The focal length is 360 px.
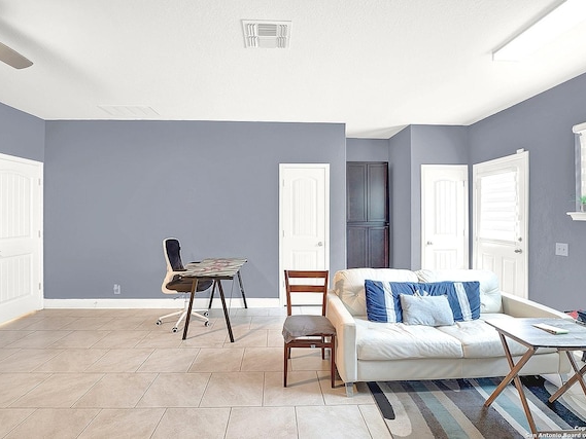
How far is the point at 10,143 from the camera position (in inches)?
179

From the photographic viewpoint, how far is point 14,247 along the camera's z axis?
4.63 m

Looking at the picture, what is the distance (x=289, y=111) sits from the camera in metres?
4.77

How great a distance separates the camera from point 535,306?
297 centimetres

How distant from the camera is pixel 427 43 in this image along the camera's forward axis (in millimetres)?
2899

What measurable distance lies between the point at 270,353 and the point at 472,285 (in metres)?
1.98

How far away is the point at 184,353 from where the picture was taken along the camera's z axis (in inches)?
139

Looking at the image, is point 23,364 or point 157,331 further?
point 157,331

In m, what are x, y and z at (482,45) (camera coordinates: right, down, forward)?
(1.55, -1.42, 2.95)

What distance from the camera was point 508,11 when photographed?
245 cm

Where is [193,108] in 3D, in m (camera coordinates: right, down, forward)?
(-1.29, -1.43, 4.64)

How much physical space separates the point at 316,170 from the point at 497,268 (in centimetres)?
280

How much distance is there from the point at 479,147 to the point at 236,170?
356 centimetres

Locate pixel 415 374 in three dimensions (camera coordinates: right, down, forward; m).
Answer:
(0.90, 1.15, 2.67)

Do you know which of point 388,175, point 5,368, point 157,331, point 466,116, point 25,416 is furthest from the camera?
point 388,175

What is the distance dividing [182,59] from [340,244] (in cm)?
325

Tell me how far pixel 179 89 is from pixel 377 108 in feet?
8.05

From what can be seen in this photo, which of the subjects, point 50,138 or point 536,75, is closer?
point 536,75

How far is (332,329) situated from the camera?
9.24 feet

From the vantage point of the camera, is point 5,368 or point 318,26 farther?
point 5,368

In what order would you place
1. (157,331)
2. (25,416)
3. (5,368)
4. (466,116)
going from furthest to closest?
1. (466,116)
2. (157,331)
3. (5,368)
4. (25,416)

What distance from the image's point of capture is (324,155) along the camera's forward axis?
17.5 feet

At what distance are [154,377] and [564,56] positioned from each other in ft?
14.5
